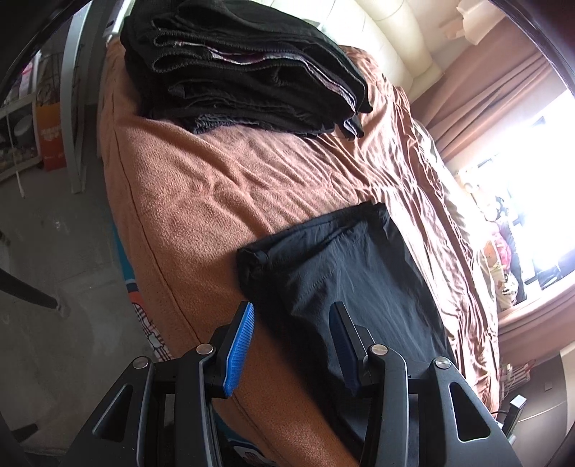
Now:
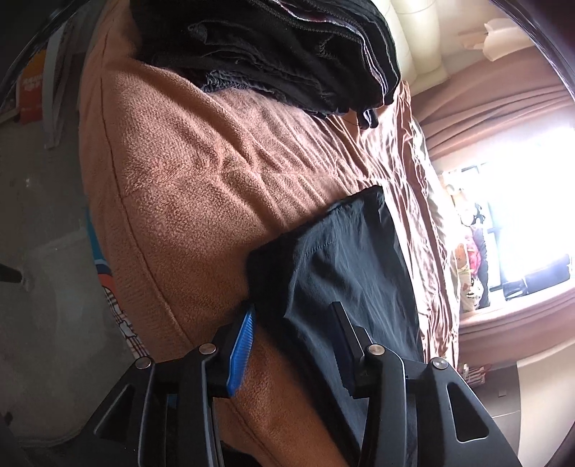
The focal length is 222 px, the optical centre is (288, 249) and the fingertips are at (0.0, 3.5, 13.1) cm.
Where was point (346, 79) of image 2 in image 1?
[313, 99]
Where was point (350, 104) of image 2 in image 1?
[331, 120]
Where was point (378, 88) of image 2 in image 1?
[343, 99]
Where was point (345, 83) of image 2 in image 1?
[313, 102]
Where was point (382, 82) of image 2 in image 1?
[345, 92]
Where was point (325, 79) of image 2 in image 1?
[295, 103]
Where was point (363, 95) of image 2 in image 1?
[335, 109]
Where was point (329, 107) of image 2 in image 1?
[312, 126]
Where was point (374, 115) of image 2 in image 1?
[357, 125]
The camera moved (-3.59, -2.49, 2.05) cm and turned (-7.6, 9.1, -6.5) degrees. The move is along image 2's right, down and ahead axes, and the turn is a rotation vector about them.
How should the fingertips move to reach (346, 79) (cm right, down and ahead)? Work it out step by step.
In image 1: (313, 99)
Lens distortion: too large to triangulate
Depth: about 14.8 cm
Right of the camera: about 5.1 cm
Down from the camera: about -15.0 cm
From the fingertips = (right, down, depth) - fingertips = (5.1, -15.0, 14.8) - (0.0, 3.5, 13.1) = (5.1, -18.5, 1.7) cm
Would the fingertips close on that exact spot? no
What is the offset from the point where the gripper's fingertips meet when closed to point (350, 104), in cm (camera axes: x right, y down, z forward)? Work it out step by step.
In image 1: (331, 120)
Lens distortion: too large to triangulate
Depth: about 20.4 cm
Right of the camera: about 7.0 cm
Down from the camera: about -16.3 cm
From the fingertips = (right, down, depth) - fingertips = (7.0, -16.3, 20.4) - (0.0, 3.5, 13.1) = (7.0, -19.8, 7.3) cm
Would the fingertips close on that exact spot? no
